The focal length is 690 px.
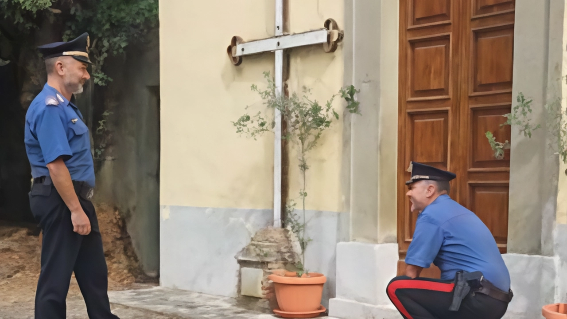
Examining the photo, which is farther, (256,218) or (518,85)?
(256,218)

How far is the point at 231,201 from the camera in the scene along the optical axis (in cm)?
679

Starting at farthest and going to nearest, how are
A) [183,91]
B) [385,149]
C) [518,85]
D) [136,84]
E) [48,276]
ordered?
[136,84] → [183,91] → [385,149] → [518,85] → [48,276]

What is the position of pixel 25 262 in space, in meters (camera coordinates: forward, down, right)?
(8.40, 1.26, -3.16)

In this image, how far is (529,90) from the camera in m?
4.61

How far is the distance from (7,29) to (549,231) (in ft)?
25.1

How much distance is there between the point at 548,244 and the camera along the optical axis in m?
4.45

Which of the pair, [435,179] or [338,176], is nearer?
[435,179]

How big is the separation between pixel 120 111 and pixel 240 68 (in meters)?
2.70

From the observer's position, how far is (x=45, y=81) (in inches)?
369

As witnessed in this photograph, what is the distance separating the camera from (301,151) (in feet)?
19.9

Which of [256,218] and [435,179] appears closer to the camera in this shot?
[435,179]

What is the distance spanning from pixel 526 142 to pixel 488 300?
1.40 meters

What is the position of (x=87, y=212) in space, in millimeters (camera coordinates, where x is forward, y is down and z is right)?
(4066, 315, -1162)

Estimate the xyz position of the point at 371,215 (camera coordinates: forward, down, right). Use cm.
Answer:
(558, 45, 72)

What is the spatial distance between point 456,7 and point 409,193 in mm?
1954

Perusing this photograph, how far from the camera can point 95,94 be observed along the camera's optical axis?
9.05 metres

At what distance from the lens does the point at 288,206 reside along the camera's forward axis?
20.3 feet

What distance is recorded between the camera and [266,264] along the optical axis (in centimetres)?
606

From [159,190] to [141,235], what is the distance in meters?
0.71

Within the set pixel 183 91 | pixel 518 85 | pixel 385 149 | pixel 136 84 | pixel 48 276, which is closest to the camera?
pixel 48 276

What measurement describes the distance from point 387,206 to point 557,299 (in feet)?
5.28

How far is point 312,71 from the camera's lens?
6.00 meters
